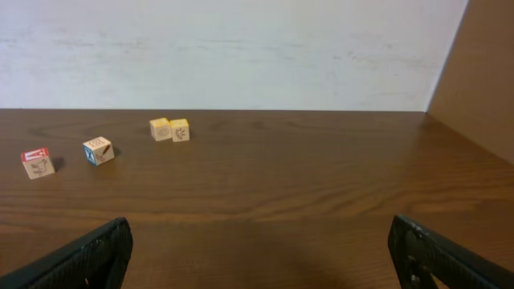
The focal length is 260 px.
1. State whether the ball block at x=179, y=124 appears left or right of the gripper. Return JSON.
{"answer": "left"}
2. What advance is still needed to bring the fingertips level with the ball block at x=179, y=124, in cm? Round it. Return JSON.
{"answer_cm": 36}
